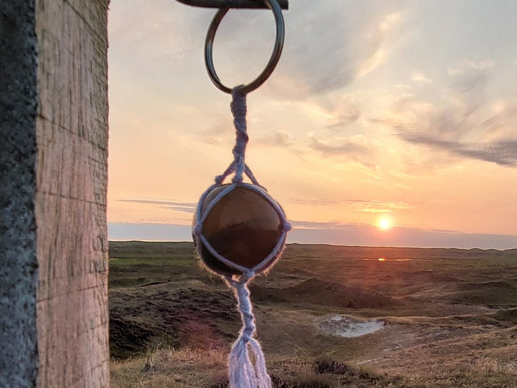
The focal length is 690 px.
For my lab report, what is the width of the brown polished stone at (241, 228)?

3.1cm

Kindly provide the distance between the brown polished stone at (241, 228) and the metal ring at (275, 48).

6.5cm

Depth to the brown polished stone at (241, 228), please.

23.5cm

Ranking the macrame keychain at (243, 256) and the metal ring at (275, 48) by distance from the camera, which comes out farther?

The macrame keychain

